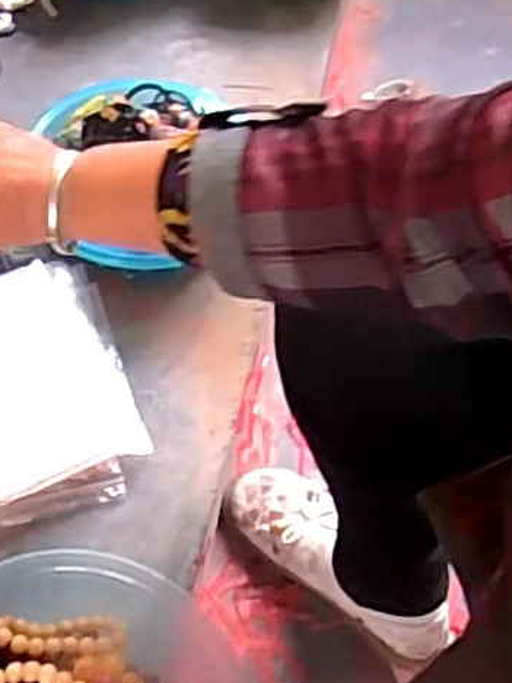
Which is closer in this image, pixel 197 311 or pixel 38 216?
pixel 38 216

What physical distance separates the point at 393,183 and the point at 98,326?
1.205 feet

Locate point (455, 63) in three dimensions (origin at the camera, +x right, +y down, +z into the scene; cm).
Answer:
(30.4, -43.2, 129.2)

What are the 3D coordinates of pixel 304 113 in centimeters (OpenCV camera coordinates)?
(2.5, -12.6, 45.2)

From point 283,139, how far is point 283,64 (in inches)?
21.11

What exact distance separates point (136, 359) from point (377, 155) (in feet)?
1.19

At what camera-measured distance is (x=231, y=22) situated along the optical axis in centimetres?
98.1

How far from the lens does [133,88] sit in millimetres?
786

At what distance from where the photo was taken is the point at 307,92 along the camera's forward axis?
0.92m

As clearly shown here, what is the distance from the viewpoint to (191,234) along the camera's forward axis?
0.46 meters

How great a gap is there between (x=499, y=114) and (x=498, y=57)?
106.1 centimetres

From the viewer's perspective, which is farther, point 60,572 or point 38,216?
point 60,572

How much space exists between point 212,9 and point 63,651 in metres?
0.76

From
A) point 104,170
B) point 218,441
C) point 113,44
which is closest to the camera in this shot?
point 104,170

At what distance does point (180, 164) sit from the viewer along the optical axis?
18.01 inches

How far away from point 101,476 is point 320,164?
0.34 meters

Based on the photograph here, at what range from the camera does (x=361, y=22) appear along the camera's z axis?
1344 mm

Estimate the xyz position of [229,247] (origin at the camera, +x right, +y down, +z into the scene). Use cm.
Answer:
(-1.6, -5.2, 45.1)

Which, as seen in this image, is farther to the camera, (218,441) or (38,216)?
(218,441)

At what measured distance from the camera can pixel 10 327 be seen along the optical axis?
679 millimetres

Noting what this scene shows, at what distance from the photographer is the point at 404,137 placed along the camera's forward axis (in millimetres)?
405

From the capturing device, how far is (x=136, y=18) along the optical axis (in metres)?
0.97

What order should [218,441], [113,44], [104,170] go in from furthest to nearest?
[113,44] > [218,441] > [104,170]
